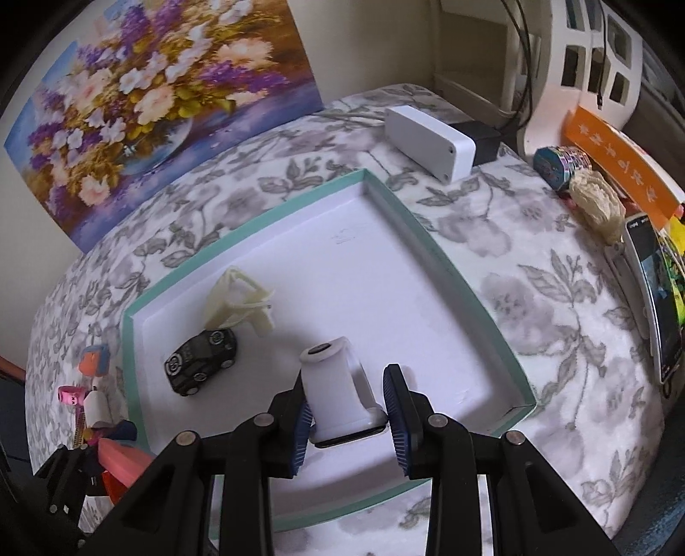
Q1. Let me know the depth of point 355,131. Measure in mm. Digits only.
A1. 295

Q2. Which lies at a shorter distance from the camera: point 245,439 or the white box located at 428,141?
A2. point 245,439

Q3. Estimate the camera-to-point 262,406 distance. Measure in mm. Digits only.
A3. 175

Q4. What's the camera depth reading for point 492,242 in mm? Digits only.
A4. 198

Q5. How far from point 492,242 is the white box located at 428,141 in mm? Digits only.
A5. 116

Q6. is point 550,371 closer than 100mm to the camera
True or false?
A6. False

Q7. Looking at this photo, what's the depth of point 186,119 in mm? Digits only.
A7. 277

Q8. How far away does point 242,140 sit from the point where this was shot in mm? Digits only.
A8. 342

